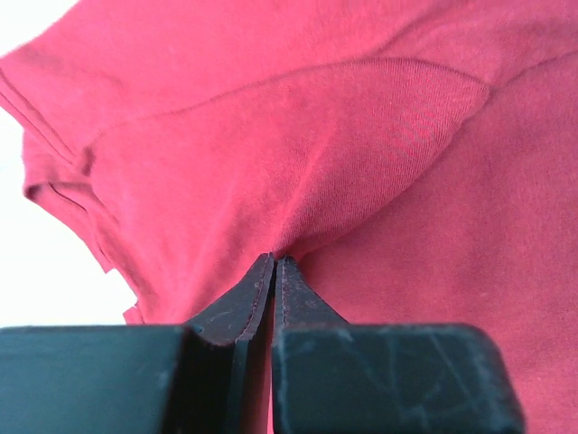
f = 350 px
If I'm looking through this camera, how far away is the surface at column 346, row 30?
The surface at column 346, row 30 sits 13.0 centimetres from the camera.
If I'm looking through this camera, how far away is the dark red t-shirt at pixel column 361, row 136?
The dark red t-shirt at pixel column 361, row 136 sits 13.6 centimetres from the camera.
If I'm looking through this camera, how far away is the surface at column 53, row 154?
The surface at column 53, row 154 sits 21.7 centimetres from the camera.
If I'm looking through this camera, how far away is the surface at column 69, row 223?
The surface at column 69, row 223 sits 25.4 centimetres from the camera.
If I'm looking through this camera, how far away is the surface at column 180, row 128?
The surface at column 180, row 128 sits 18.1 centimetres from the camera.
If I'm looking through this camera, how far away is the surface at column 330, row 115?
The surface at column 330, row 115 sits 14.2 centimetres from the camera.
